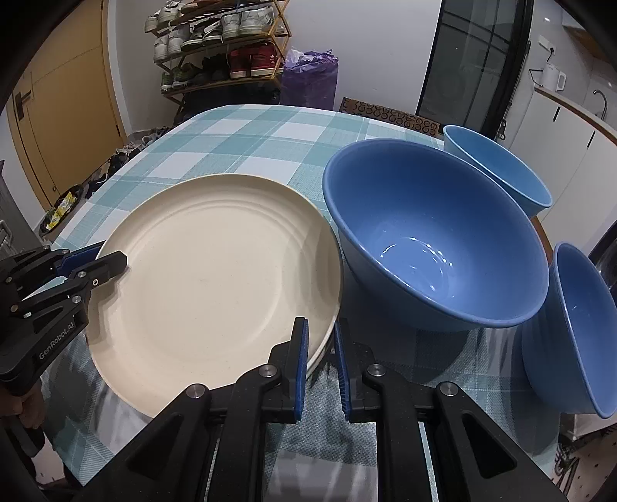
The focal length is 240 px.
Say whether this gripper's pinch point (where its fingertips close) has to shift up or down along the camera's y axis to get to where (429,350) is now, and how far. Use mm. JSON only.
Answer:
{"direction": "down", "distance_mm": 27}

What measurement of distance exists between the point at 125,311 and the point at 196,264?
0.073 metres

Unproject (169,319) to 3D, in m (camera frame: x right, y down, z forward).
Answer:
(-0.109, 0.037, 0.146)

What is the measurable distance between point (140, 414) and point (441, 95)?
2056mm

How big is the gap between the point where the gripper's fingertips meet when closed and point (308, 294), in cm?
3.4

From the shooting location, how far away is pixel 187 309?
15.2 centimetres

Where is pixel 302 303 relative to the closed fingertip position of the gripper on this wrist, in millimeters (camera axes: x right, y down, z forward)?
(-12, -13, 26)

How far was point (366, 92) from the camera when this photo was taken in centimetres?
90.5

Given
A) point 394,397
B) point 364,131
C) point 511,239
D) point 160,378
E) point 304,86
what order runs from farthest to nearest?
point 304,86 → point 364,131 → point 511,239 → point 160,378 → point 394,397

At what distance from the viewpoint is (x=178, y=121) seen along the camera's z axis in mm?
948

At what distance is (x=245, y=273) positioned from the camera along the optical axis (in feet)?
0.555

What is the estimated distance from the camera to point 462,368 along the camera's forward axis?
0.499 feet

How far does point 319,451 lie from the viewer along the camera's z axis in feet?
0.381

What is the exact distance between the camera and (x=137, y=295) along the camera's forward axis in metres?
0.146

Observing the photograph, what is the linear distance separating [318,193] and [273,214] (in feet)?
0.283

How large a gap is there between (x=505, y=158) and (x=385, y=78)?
3.020 ft

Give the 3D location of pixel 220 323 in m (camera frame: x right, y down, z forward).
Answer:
(-0.068, 0.038, 0.150)

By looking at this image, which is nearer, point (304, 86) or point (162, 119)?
point (304, 86)

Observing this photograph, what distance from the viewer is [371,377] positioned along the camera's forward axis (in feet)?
0.236

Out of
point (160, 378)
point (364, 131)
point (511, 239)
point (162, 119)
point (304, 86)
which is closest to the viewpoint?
point (160, 378)

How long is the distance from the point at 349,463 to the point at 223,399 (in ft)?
0.346

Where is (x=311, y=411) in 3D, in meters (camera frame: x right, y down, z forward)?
(-0.005, 0.092, 0.132)

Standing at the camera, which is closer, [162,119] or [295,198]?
[295,198]

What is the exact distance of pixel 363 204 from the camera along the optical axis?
18.7cm

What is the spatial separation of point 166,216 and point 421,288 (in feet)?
0.766

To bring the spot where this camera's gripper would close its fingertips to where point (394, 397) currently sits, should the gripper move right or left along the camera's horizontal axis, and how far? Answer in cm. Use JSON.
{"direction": "right", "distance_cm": 2.2}

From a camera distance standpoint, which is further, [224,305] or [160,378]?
[224,305]
